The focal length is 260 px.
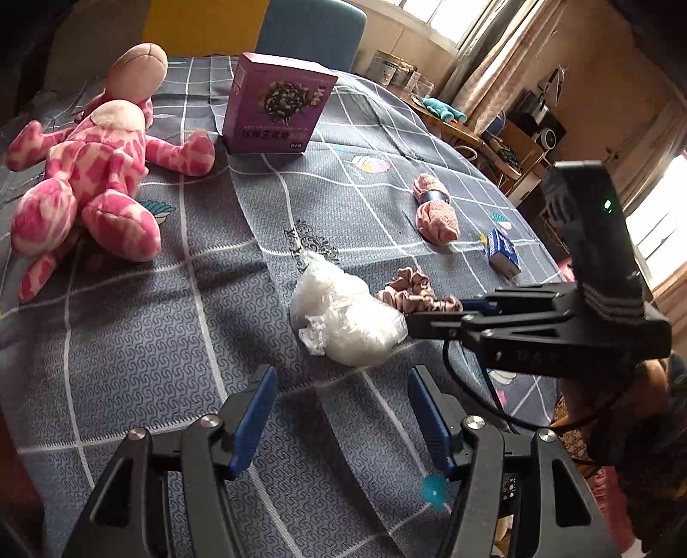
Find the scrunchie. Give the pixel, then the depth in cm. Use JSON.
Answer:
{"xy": [411, 294], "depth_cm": 19.7}

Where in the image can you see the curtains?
(484, 65)

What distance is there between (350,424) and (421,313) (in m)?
0.084

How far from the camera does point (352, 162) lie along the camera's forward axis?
0.336 metres

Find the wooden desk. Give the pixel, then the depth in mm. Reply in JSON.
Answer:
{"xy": [454, 129], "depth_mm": 852}

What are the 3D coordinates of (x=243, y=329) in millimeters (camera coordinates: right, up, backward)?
(-60, -18, -154)

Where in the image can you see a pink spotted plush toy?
[90,172]

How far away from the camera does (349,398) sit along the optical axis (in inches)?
6.13

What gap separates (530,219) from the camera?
6.640ft

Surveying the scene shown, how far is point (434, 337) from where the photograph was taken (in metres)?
0.161

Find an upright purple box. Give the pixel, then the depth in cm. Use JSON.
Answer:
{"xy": [275, 110], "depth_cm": 22.4}

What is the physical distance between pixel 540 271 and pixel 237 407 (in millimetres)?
576

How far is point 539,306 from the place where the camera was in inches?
5.72

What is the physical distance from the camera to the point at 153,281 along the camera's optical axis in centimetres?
14.4

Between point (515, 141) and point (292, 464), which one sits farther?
point (515, 141)

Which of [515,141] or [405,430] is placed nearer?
[405,430]

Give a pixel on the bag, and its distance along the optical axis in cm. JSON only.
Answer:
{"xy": [344, 313], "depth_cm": 14.1}

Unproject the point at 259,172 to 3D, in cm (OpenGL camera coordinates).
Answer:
(-8.6, 13.5, -24.6)

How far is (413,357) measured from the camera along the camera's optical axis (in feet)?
0.628

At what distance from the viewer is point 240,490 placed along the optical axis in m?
0.103

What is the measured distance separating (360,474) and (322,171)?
0.304 meters

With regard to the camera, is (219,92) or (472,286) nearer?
(472,286)

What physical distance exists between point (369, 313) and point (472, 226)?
0.328m
